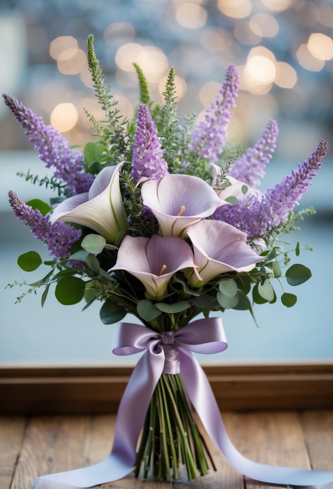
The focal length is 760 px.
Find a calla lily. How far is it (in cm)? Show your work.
Location: (154, 260)
Endpoints: (117, 260), (193, 260)
Size in pixels = 193 - 117 = 76 px
Physical size ≈ 7.3 cm
Depth = focal length × physical size / size in pixels = 760 × 7.3 / 76 = 73.0 cm
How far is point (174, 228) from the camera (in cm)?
72.7
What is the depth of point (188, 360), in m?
0.84
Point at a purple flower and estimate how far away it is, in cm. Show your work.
Location: (273, 200)
Endpoints: (237, 227), (327, 147)
Size in pixels = √((327 - 237)² + (227 - 147)²) = 120 px
Physical size ≈ 11.8 cm
Depth = focal length × physical size / size in pixels = 760 × 11.8 / 120 = 74.7 cm
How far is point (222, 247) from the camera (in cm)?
72.9
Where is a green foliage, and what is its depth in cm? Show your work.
Location: (111, 110)
Endpoints: (88, 37), (117, 161)
Size in pixels = √((117 - 88)² + (161 - 37)²) = 127 px
Physical size ≈ 12.9 cm
Depth = focal length × physical size / size in pixels = 760 × 12.9 / 127 = 77.2 cm
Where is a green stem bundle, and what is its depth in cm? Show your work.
Location: (170, 435)
Endpoints: (168, 374), (172, 479)
Size in pixels = √((172 - 168)² + (479 - 374)²) = 105 px
Physical size ≈ 11.6 cm
Depth = focal length × physical size / size in pixels = 760 × 11.6 / 105 = 84.0 cm
